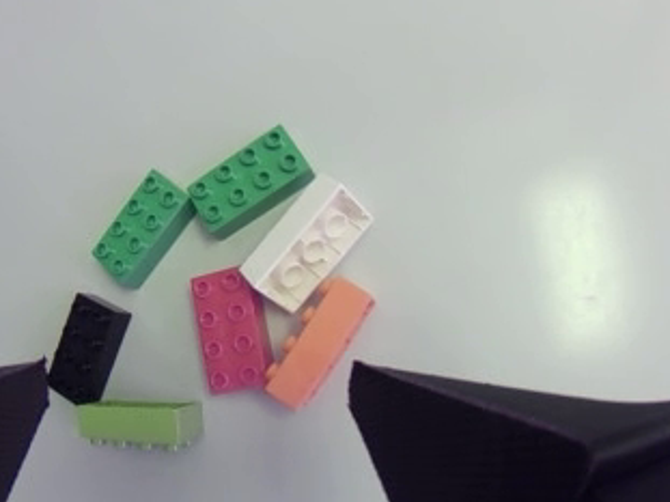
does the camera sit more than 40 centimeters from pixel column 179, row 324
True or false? false
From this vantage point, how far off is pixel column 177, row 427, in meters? 0.22 meters
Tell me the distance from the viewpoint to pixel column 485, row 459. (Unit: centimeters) 7 centimeters
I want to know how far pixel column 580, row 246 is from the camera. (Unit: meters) 0.24 meters
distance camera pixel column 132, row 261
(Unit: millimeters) 253 millimeters
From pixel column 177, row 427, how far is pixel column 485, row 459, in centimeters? 19 centimeters
